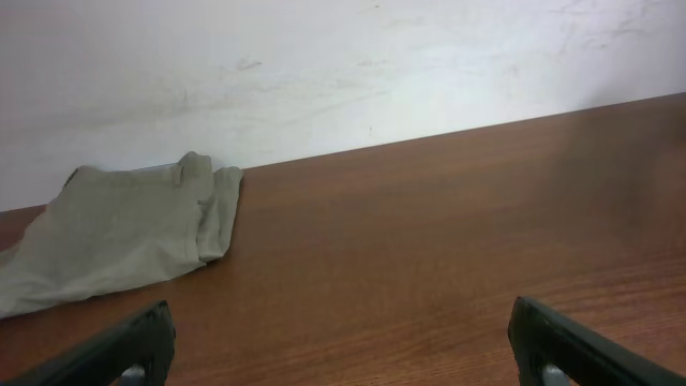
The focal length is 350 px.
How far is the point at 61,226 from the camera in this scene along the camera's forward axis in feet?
1.478

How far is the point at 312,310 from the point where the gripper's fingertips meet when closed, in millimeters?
243

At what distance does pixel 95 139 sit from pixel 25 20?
0.574ft

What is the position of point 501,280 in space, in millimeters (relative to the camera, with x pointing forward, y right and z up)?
(328, 148, -82)

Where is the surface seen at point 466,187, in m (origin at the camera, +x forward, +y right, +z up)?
(0.480, 0.169, 0.009)

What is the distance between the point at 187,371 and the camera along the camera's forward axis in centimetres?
28.2

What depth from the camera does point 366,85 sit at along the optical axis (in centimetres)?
58.4

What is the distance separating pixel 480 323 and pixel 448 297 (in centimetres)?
3.6

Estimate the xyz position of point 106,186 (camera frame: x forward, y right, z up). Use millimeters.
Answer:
(530, -365, 12)

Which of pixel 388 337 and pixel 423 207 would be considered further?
pixel 423 207

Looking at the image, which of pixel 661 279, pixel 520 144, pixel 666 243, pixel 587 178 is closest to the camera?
pixel 661 279

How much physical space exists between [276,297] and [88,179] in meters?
0.404

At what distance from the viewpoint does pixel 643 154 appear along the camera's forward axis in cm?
49.7

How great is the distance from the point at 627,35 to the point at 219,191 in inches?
29.52

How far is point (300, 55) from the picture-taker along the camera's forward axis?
1.787 feet

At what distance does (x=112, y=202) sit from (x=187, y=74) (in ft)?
0.717

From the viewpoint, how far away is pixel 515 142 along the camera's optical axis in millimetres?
583

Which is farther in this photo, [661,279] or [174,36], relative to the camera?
[174,36]

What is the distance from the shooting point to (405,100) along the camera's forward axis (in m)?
0.607

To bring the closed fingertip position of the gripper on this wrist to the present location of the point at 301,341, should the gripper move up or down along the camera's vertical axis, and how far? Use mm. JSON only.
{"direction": "down", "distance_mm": 92}

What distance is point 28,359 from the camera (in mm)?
311

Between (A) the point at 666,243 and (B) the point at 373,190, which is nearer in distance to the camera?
(A) the point at 666,243

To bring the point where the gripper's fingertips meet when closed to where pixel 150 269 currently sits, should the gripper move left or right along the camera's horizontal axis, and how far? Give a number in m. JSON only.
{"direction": "left", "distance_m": 0.203}

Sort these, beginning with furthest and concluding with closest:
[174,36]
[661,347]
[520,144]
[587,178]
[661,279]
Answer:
[520,144] → [174,36] → [587,178] → [661,279] → [661,347]

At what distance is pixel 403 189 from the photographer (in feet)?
1.623

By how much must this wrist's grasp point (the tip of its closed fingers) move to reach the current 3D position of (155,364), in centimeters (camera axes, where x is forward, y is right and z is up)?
(-0.9, -4.6, -0.9)

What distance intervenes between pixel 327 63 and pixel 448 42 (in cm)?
20.3
